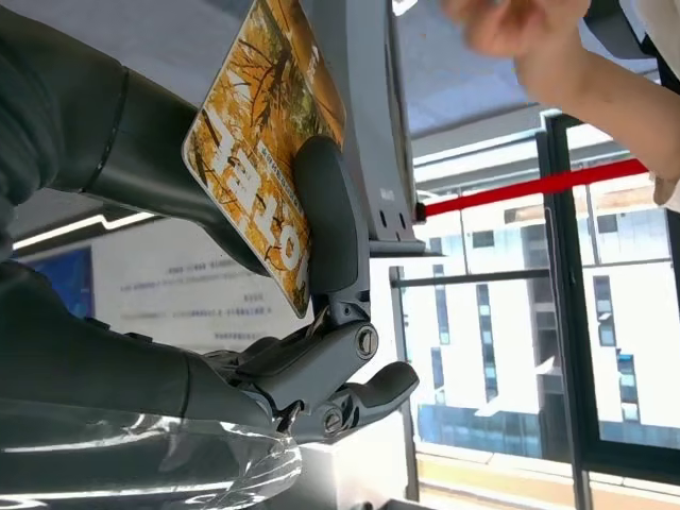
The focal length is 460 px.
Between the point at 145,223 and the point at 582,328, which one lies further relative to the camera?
the point at 145,223

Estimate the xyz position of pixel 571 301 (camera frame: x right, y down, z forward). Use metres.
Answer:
(1.686, 0.338, 3.354)

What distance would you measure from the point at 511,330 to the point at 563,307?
526mm

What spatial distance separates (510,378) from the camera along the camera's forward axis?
373.9 centimetres

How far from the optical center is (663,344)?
10.305 ft

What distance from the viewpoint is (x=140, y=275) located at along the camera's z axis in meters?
4.83

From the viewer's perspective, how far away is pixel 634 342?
323.9cm

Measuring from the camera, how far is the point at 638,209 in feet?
10.92

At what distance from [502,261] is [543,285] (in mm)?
369

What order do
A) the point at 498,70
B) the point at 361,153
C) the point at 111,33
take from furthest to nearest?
the point at 498,70 > the point at 111,33 > the point at 361,153

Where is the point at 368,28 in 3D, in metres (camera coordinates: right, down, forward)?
(0.081, -0.653, 1.321)

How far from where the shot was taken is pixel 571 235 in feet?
11.20

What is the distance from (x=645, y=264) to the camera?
3.26 meters

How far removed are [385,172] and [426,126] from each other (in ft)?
7.47

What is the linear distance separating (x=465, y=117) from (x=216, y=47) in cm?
191.3

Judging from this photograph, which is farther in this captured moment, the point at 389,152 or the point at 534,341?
the point at 534,341

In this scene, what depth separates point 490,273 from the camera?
384.8cm
